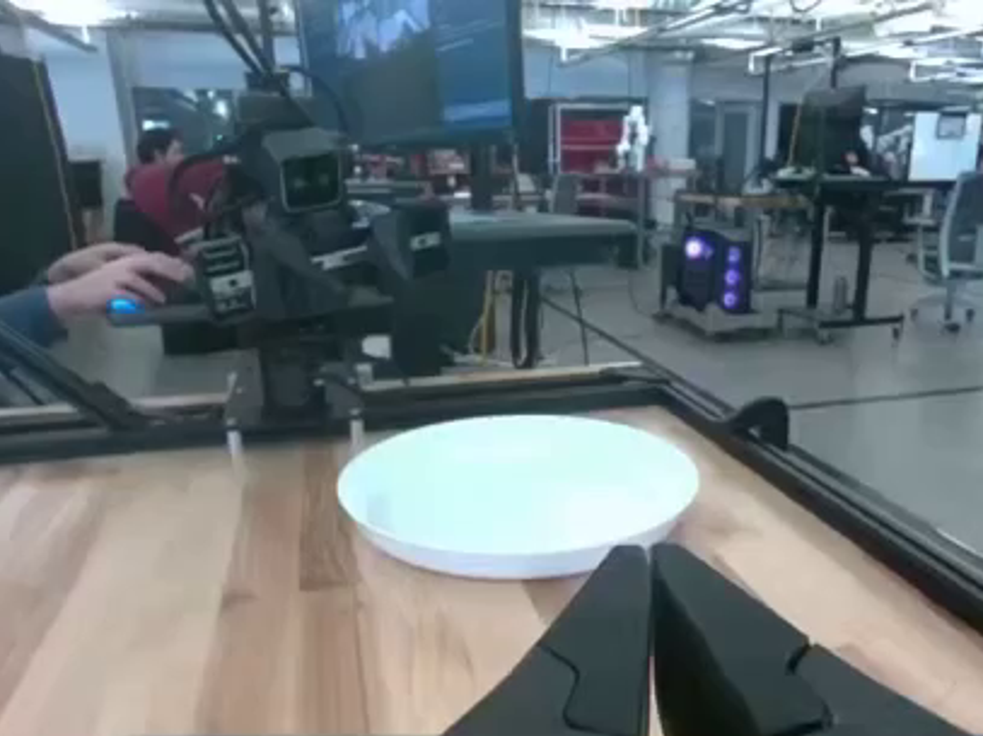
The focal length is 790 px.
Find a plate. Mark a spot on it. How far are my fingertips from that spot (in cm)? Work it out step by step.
Where the fingertips would meet: at (648, 574), depth ≈ 10.9 cm
Plate: at (498, 495), depth ≈ 60.6 cm
Ahead = object depth - fingertip depth = 60.6 - 10.9 = 49.7 cm
Right of the fingertips ≈ -6.7 cm
Down from the fingertips ≈ 2.4 cm
Total distance = √(ahead² + right² + down²) = √(49.7² + (-6.7)² + 2.4²) = 50.2 cm
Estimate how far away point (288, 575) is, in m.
0.49
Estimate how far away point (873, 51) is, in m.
4.87
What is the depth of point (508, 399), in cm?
80.0
